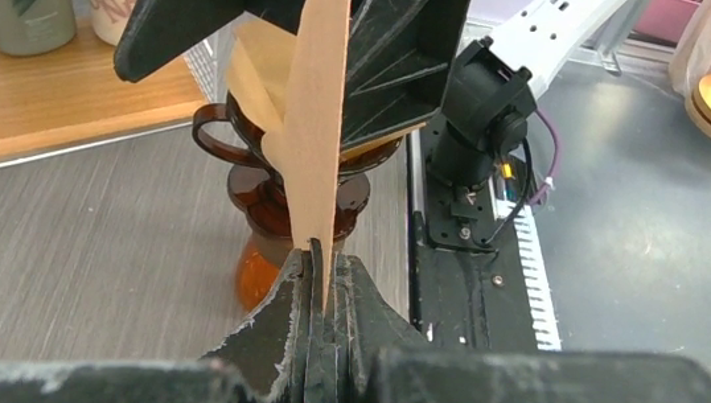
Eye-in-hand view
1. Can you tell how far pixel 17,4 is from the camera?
Approx. 532 mm
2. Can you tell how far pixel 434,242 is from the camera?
Approx. 551 mm
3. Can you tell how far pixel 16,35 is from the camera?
Approx. 554 mm
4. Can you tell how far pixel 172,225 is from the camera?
Approx. 507 mm
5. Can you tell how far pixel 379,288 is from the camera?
Approx. 514 mm
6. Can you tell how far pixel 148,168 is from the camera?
Approx. 540 mm
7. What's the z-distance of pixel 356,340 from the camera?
Approx. 85 mm
